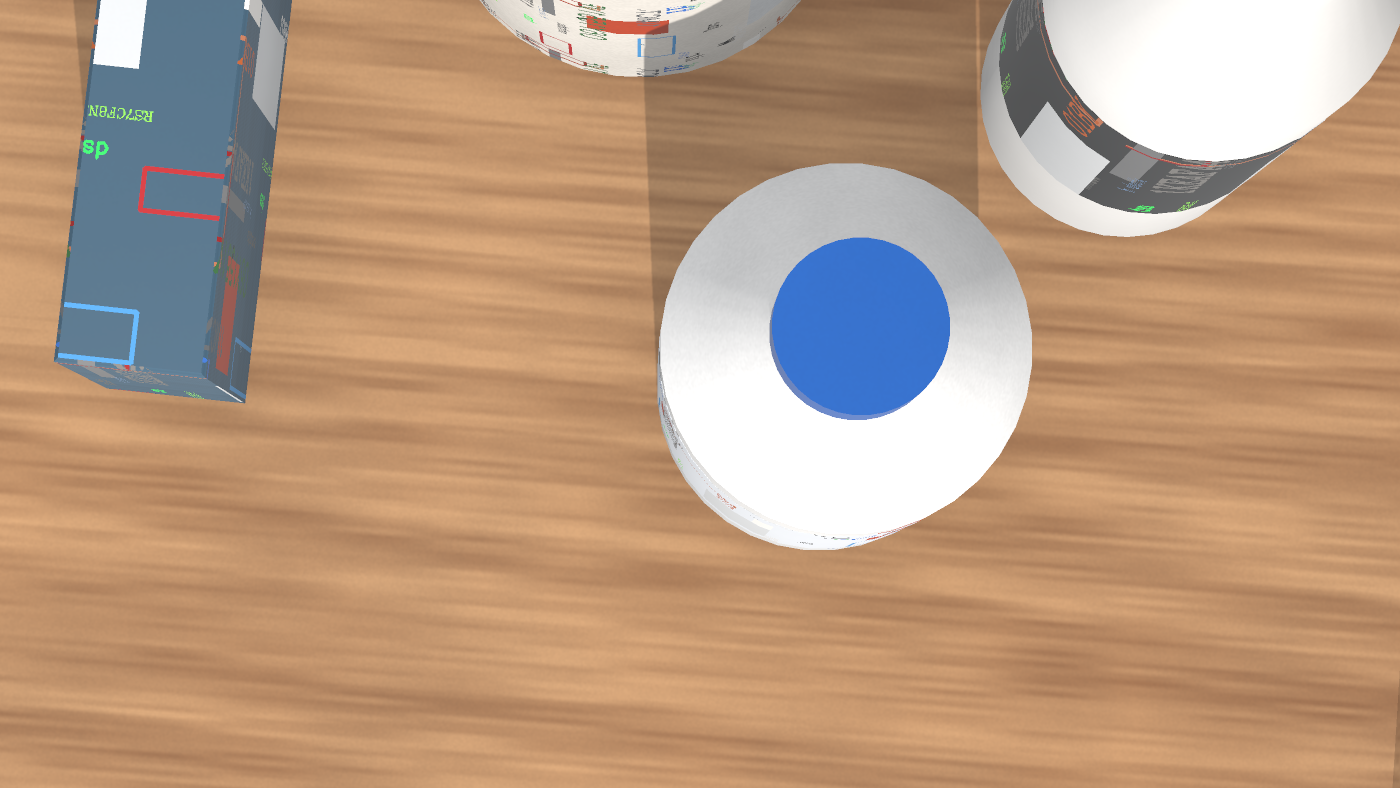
(1) Find the real distance, not the image one, between the bottle at (840, 356) and the spot at pixel (344, 607).
Solution: 175 mm
(2) Find the real distance, not the image one, between the spot at pixel (583, 317) and the spot at pixel (418, 254).
Solution: 37 mm
(3) Find the real distance, not the image one, between the spot at pixel (973, 392) and the spot at pixel (426, 550).
Solution: 154 mm
